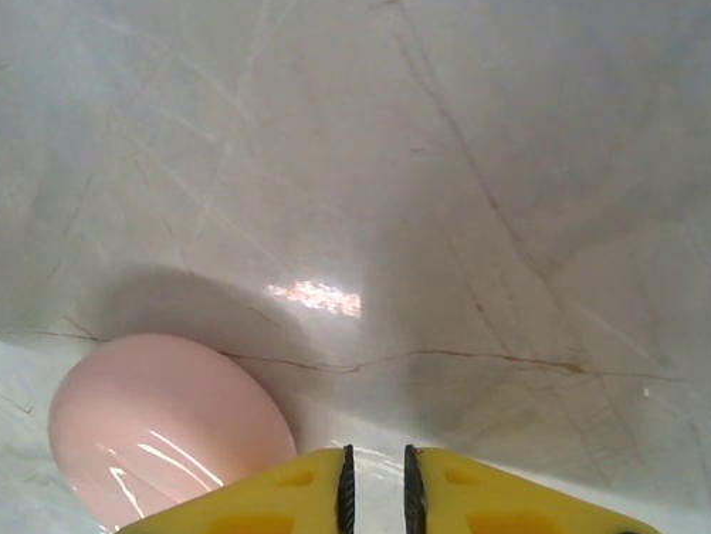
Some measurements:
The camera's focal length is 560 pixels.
the depth at the surface at (300, 24)? A rough figure will do. About 8 cm
the depth at the surface at (141, 409)? A rough figure will do. About 9 cm
the depth at the surface at (395, 219)? A rough figure will do. About 8 cm
the depth at the surface at (593, 449)? A rough figure will do. About 9 cm
the depth at the surface at (425, 259)? A rough figure will do. About 8 cm
